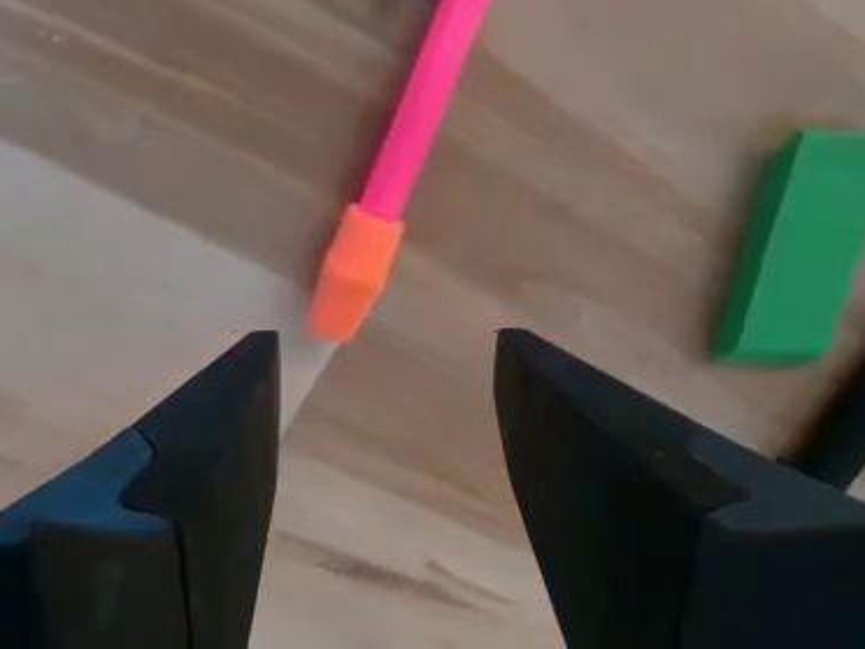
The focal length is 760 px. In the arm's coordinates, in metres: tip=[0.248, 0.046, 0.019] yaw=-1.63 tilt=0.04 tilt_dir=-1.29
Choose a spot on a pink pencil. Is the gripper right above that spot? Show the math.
Pink pencil: at (366, 243)
Spot straight below the gripper: (380, 288)
Error right in the image ≈ -0.003 m
Error up in the image ≈ 0.009 m
Image right, in the arm's axes = (cos(yaw), sin(yaw)) = (cos(-1.63), sin(-1.63)) = (-0.059, -0.998)
Image up, in the arm's axes = (-sin(yaw), cos(yaw)) = (0.998, -0.059)
Move = error right · image right + error up · image up = -0.003 · (-0.059, -0.998) + 0.009 · (0.998, -0.059) = (0.009, 0.002) m
New position = tip + move = (0.248, 0.046) + (0.009, 0.002) = (0.257, 0.048) m
Length of the move = √(0.009² + 0.002²) = 0.009 m
Lined up (within 0.02 m)? 0.009 < 0.02, so yes
